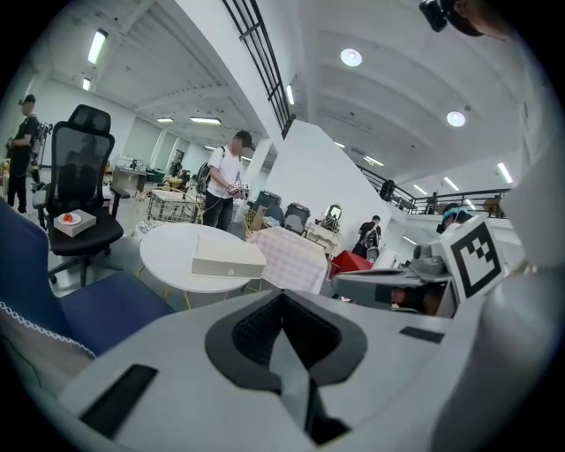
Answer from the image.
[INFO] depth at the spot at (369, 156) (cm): 665
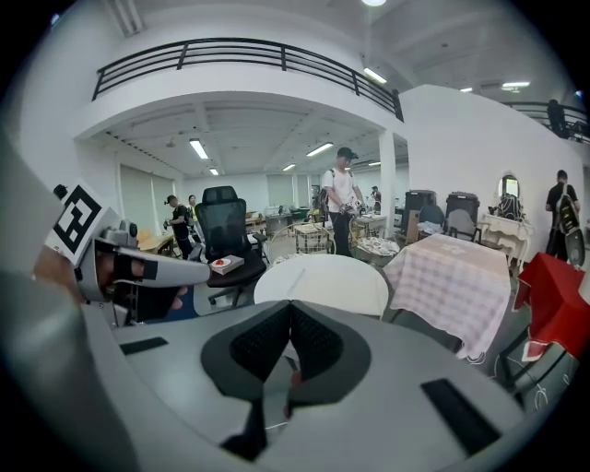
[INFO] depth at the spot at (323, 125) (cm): 276
